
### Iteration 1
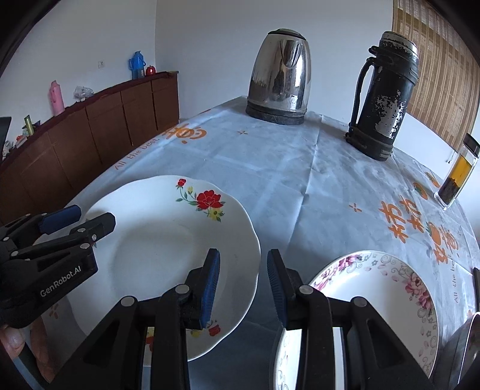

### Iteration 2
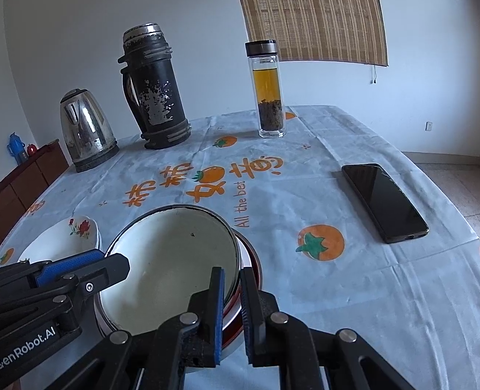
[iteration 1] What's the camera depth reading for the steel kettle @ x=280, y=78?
33.8 cm.
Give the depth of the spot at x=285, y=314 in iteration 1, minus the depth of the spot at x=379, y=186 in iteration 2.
-21.4 cm.
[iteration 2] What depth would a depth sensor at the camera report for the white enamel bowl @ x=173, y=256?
16.7 cm.
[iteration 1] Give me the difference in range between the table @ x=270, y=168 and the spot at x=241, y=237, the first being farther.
12.1 cm.
